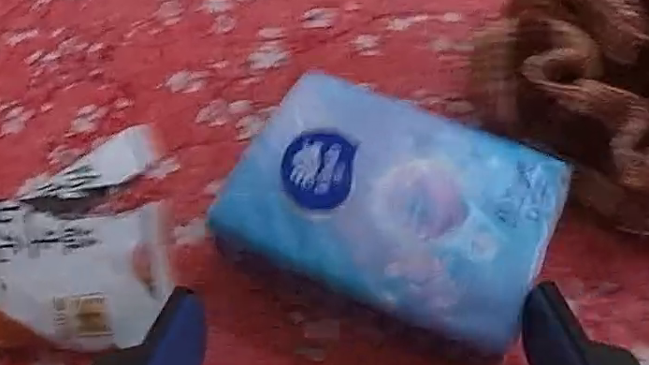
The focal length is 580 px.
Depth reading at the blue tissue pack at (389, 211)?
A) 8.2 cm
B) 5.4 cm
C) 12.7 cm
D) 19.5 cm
C
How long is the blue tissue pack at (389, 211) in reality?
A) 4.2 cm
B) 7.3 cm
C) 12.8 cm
B
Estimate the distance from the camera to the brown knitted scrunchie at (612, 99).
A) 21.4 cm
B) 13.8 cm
B
